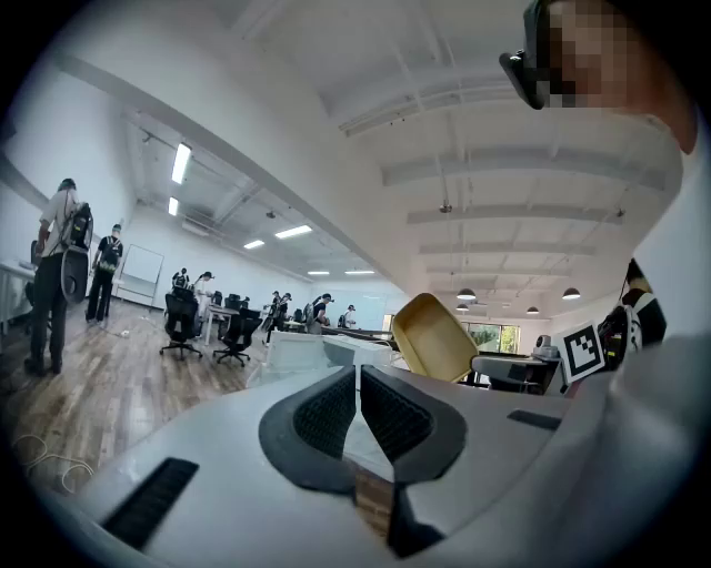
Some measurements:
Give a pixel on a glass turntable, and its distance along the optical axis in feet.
I don't see the glass turntable anywhere in the frame.
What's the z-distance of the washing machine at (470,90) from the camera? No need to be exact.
I can't see the washing machine here.
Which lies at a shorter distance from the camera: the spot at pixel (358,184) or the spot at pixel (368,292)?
The spot at pixel (358,184).
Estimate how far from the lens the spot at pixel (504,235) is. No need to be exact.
11 ft.
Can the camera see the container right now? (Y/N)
Y.
